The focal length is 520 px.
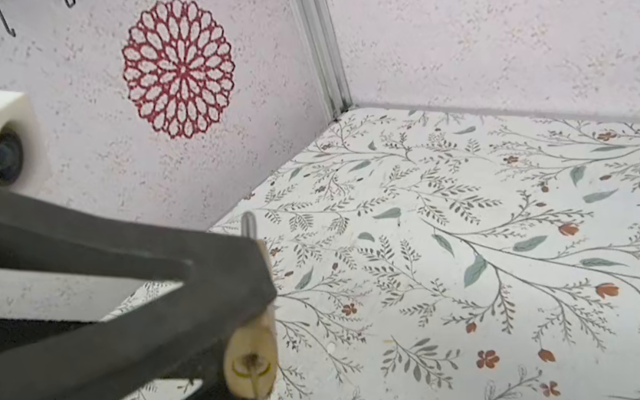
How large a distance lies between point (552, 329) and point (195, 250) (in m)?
0.35

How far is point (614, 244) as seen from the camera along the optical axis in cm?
43.7

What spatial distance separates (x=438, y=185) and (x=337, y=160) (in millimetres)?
162

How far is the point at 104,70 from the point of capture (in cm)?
61.6

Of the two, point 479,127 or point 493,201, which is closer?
point 493,201

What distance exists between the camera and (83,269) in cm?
10.2

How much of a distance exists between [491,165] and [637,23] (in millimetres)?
194

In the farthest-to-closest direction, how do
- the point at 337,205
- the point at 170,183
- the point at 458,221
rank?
the point at 170,183
the point at 337,205
the point at 458,221

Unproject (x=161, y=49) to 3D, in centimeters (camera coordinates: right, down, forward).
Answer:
(-20.9, -18.4, 66.5)

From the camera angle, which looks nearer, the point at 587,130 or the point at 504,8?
the point at 587,130

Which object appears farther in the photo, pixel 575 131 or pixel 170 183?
pixel 170 183

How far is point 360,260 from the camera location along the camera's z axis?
519mm

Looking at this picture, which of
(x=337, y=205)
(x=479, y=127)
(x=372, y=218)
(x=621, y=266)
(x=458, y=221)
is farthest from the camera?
(x=479, y=127)

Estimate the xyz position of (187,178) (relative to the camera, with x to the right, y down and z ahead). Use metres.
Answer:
(-0.190, -0.028, 0.722)

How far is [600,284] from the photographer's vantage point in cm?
40.8

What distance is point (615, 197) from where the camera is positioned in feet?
1.58

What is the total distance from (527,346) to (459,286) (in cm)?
7.9

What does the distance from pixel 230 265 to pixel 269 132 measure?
28.38 inches

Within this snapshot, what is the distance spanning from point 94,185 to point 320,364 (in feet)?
1.24

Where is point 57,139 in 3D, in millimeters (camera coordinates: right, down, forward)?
(-311, -66, 588)

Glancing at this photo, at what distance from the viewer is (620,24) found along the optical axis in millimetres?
568

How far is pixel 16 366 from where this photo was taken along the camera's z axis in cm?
7.5

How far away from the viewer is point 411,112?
0.75 metres
